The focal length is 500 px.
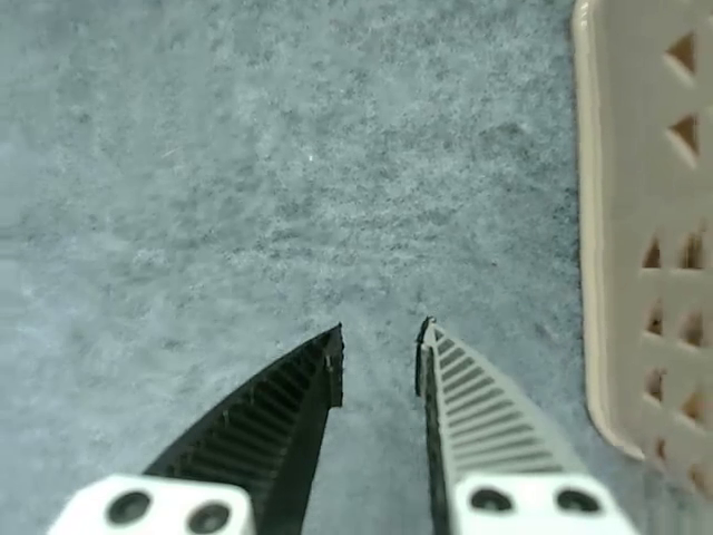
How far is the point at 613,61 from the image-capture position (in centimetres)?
13.8

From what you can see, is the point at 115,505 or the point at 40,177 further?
the point at 40,177

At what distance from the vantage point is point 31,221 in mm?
164

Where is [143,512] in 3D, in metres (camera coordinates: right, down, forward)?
(-0.031, 0.036, 0.074)

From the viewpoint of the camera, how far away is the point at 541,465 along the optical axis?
3.25 inches

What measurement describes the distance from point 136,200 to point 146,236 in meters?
0.012

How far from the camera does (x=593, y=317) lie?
15.1 centimetres

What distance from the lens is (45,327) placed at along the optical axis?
0.538 ft

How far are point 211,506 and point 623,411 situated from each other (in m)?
0.120

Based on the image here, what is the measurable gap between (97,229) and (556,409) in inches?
6.14

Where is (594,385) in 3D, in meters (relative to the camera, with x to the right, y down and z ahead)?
(0.072, 0.036, 0.152)

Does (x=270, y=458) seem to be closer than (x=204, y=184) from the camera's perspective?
Yes

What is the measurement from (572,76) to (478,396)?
0.111 m

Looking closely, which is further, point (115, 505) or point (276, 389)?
point (276, 389)

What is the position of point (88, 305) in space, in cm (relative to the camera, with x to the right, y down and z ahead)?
(-8.6, 1.3, 16.3)

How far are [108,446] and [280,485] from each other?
0.102 meters

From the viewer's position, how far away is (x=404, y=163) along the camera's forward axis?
0.160 metres

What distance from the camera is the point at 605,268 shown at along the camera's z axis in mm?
147

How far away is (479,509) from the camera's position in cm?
7.4

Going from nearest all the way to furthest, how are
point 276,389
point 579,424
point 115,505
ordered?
point 115,505
point 276,389
point 579,424

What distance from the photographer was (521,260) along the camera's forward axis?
0.157m

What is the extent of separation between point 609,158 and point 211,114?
12.1 cm

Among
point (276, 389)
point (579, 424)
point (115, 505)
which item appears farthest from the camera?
point (579, 424)
